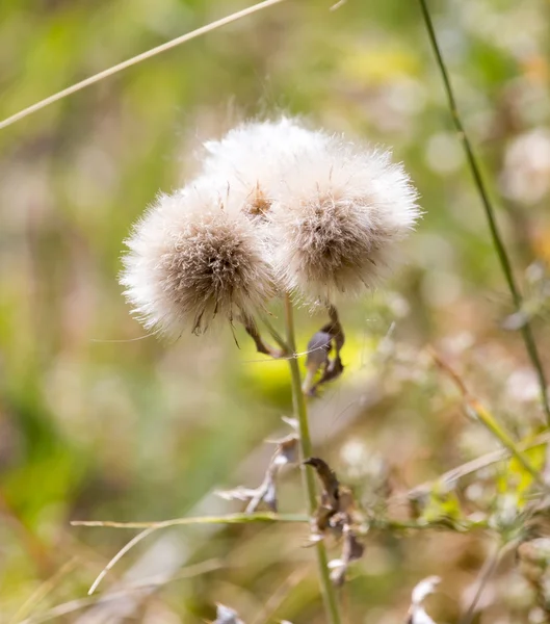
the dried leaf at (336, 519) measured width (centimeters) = 0.6
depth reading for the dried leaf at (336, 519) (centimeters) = 19.5
